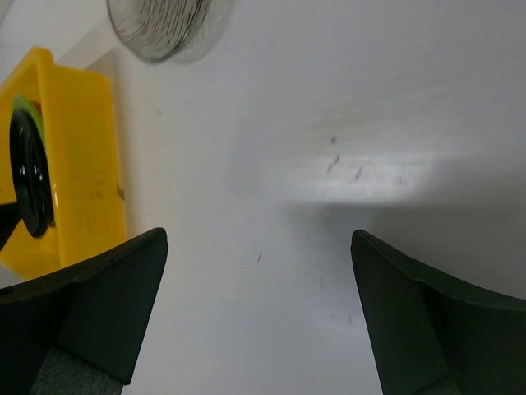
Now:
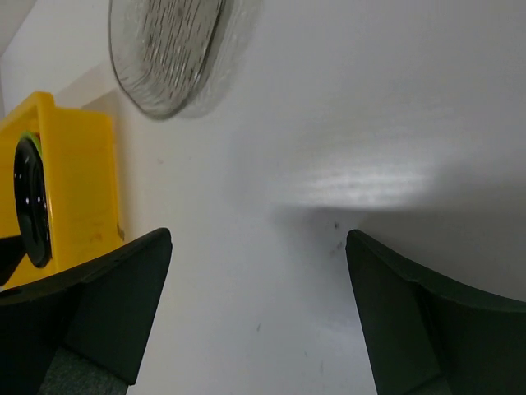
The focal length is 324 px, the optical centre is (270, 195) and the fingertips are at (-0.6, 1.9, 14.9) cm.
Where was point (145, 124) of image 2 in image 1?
[141, 70]
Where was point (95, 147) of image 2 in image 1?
[94, 106]
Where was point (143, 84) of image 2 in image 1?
[141, 35]
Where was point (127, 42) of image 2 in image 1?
out of view
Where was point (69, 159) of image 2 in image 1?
[68, 118]
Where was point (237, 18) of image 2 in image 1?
out of view
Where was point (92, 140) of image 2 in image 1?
[90, 99]
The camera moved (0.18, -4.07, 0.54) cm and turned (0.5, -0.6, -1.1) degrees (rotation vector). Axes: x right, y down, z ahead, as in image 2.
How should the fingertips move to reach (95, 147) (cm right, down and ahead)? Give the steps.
In image 1: (94, 106)
Lens distortion: small
Without the rotation = (94, 106) rotated by (-0.5, 0.6, 1.1) degrees = (100, 106)
Parallax in y = 106 - 147 = -41 px
Pixels from centre = 106 - 195 = -89 px
Depth = (focal length * move down - pixels from centre * move ahead) / parallax = (324 * (-4.07) - (-89) * 0.54) / (-41) = (-1318.68 - (-48.06)) / (-41) = -1270.62 / (-41) = 31.0 cm
Right of the camera ~ -16.9 cm
Down from the camera ~ -4.6 cm
From the fingertips = (right, down, depth) - fingertips = (-16.9, -4.6, 31.0) - (-0.6, 1.9, 14.9) = (-16.3, -6.5, 16.1) cm
Between the fingers? no
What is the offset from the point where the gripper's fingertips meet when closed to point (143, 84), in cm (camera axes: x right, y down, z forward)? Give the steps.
In image 1: (141, 35)
Lens distortion: small
Without the rotation = (141, 35) rotated by (-0.5, 0.6, 1.1) degrees = (148, 37)
Parallax in y = 37 - 84 = -47 px
Pixels from centre = 37 - 195 = -158 px
Depth = (focal length * move down - pixels from centre * move ahead) / parallax = (324 * (-4.07) - (-158) * 0.54) / (-47) = (-1318.68 - (-85.32)) / (-47) = -1233.36 / (-47) = 26.2 cm
Right of the camera ~ -10.4 cm
Down from the camera ~ -9.1 cm
From the fingertips = (right, down, depth) - fingertips = (-10.4, -9.1, 26.2) - (-0.6, 1.9, 14.9) = (-9.8, -11.0, 11.3) cm
Between the fingers? no
